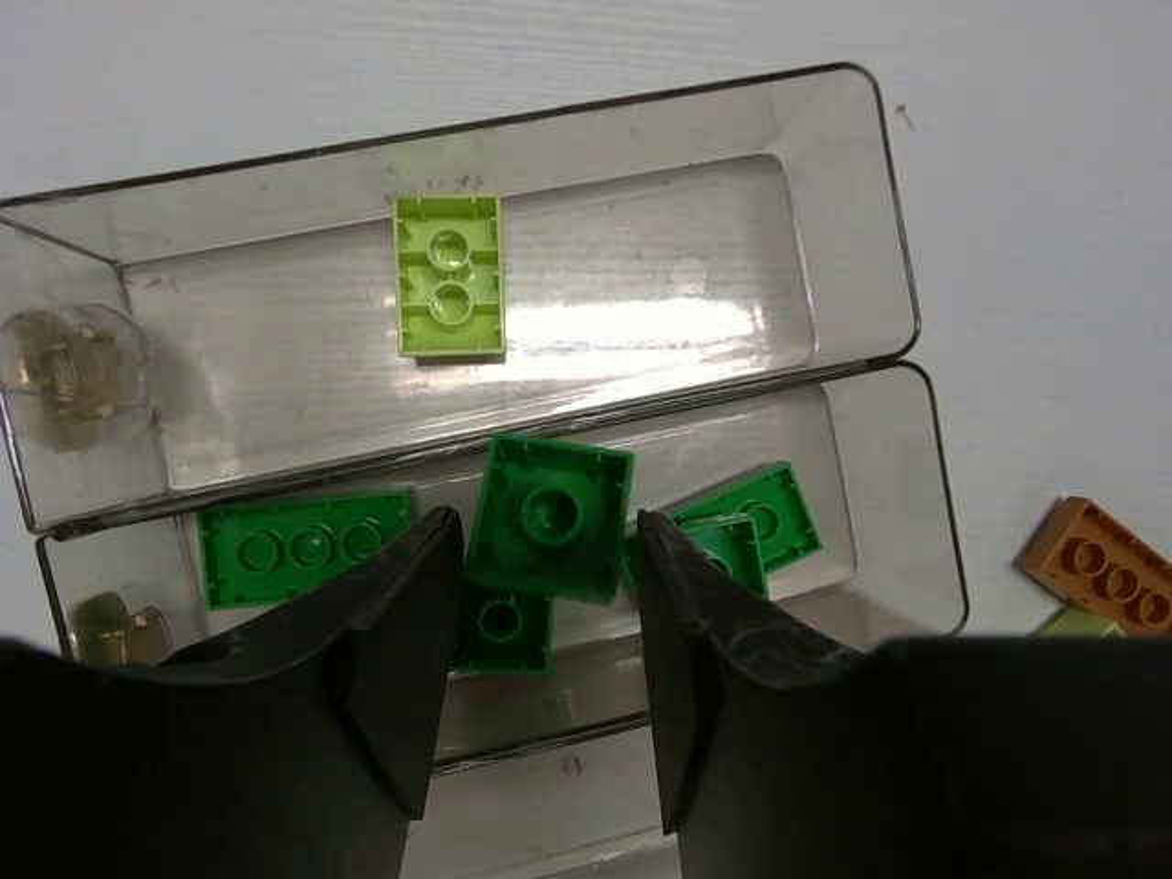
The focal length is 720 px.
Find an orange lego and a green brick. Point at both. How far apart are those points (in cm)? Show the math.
Orange lego: at (1085, 557), depth ≈ 25.7 cm
Green brick: at (449, 273), depth ≈ 21.5 cm
Difference in the image plane ≈ 24.1 cm
Depth difference = 25.7 − 21.5 = 4.2 cm
Straight-line distance = √(difference in the image plane² + depth difference²) = √(24.1² + 4.2²) = 24.5 cm
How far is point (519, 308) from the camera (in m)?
0.24
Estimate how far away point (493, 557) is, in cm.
15.7
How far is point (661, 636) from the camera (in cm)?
11.9
